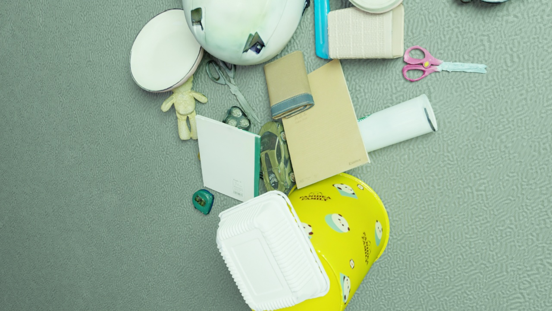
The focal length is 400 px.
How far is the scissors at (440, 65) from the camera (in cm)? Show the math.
Edges: (402, 74), (486, 65)
Real span across the line of sight ≈ 14.1 cm
Apparent span = √((486 - 402)² + (74 - 65)²) = 84 px
Depth = focal length · real span / apparent span = 400 · 14.1 / 84 = 67.1 cm
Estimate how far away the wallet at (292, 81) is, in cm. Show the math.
Edges: (281, 57), (294, 115)
Real span across the line of sight ≈ 11.5 cm
Apparent span = √((294 - 281)² + (115 - 57)²) = 59 px
Depth = focal length · real span / apparent span = 400 · 11.5 / 59 = 78.0 cm
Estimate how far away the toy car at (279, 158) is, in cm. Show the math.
Edges: (269, 121), (285, 194)
Real span across the line of sight ≈ 15.5 cm
Apparent span = √((285 - 269)² + (194 - 121)²) = 75 px
Depth = focal length · real span / apparent span = 400 · 15.5 / 75 = 82.7 cm
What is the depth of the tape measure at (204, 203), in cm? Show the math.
Edges: (204, 189), (204, 214)
Real span across the line of sight ≈ 6.2 cm
Apparent span = 214 - 189 = 25 px
Depth = focal length · real span / apparent span = 400 · 6.2 / 25 = 99.2 cm
